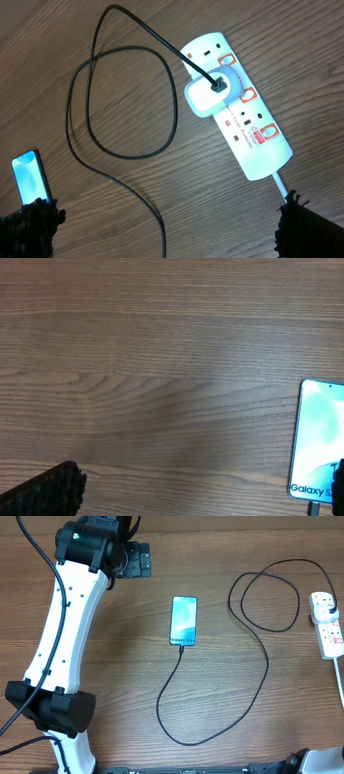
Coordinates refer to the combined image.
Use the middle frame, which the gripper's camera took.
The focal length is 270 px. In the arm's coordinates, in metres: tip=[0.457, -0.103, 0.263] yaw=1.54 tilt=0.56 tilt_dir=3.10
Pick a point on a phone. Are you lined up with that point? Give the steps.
Phone: at (323, 437)
Going straight down, the gripper lands at: (208, 427)
Offset right in the picture ≈ 0.152 m
Offset up in the picture ≈ -0.010 m
Picture right, in the arm's axes = (cos(yaw), sin(yaw)) = (cos(1.54), sin(1.54)) = (0.031, 1.000)
Picture up, in the arm's axes = (-sin(yaw), cos(yaw)) = (-1.000, 0.031)
Move = offset right × picture right + offset up × picture up = 0.152 × (0.031, 1.000) + (-0.010) × (-1.000, 0.031) = (0.015, 0.152) m
Goal = tip + move = (0.457, -0.103) + (0.015, 0.152) = (0.472, 0.049) m
Distance to move = √(0.015² + 0.152²) = 0.153 m
Lined up (within 0.02 m)? 0.153 ≥ 0.02, so no
